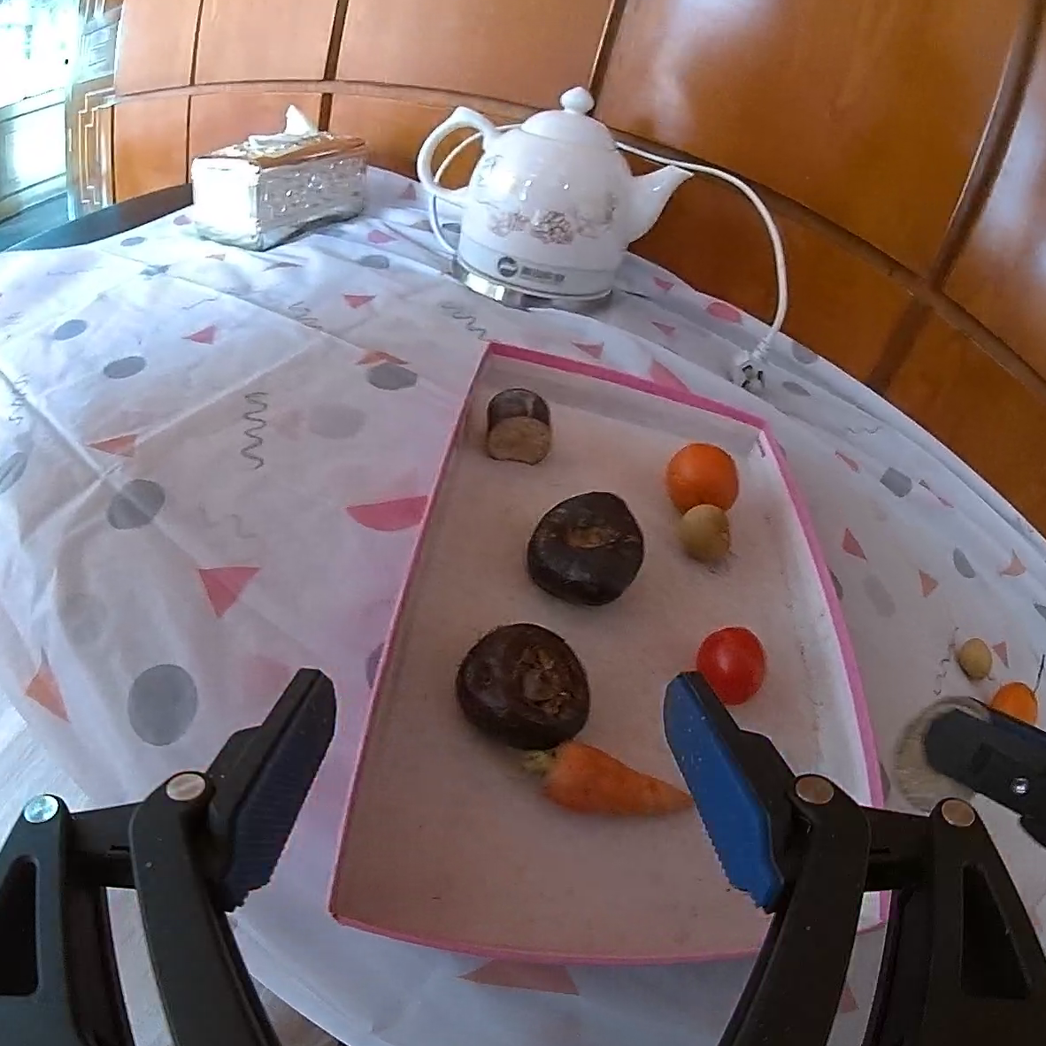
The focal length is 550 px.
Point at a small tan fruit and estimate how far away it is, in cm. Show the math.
Position in the image: (704, 530)
Edges: (703, 505), (703, 564)
Size in the image = 564 − 505 = 59 px
Actual size ≈ 2.8 cm
Depth = focal length × actual size ÷ size in the image = 550 × 2.8 ÷ 59 = 26.1 cm
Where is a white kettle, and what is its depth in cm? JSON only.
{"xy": [548, 198], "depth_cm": 36.7}
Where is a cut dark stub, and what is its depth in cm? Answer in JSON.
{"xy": [519, 437], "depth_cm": 26.6}
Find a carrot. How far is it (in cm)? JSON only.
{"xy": [610, 787], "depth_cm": 15.4}
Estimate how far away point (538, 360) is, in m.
0.315
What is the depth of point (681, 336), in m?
0.456
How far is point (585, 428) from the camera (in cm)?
31.3
